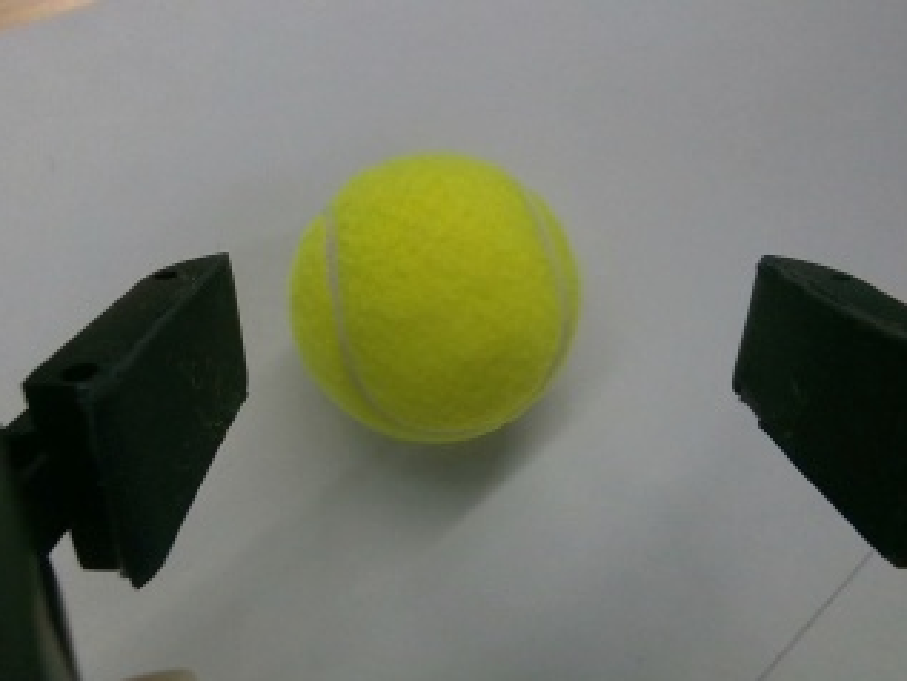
> I'm about to grab the fuzzy yellow tennis ball. How wide is it?
a) 12 cm
b) 6 cm
b
